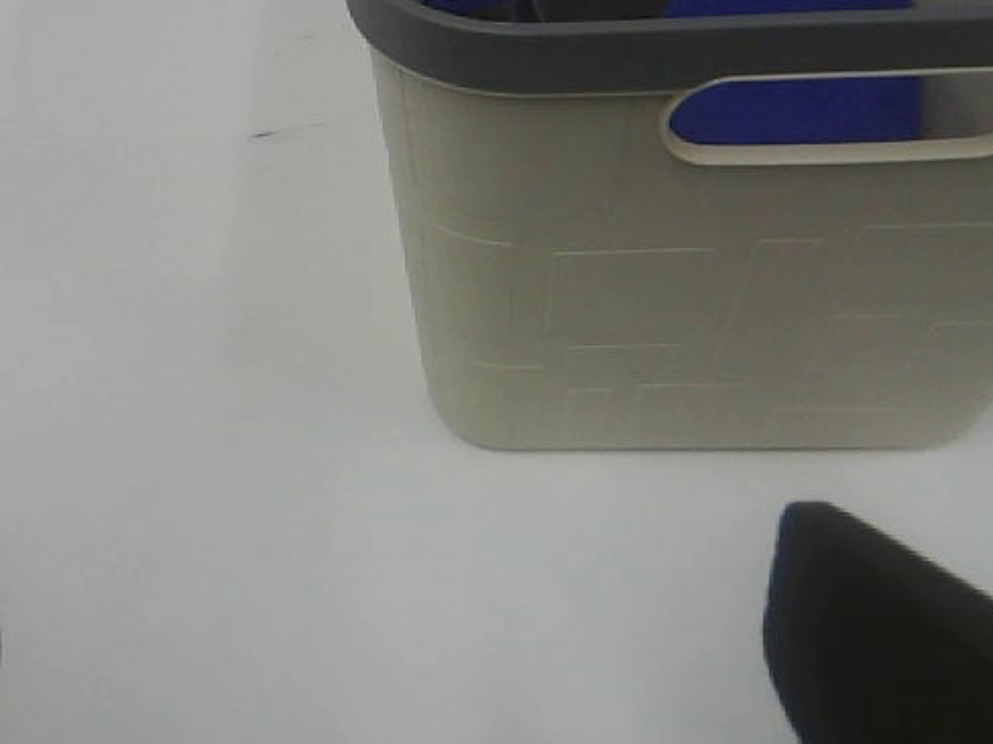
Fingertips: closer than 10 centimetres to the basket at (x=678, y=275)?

No.

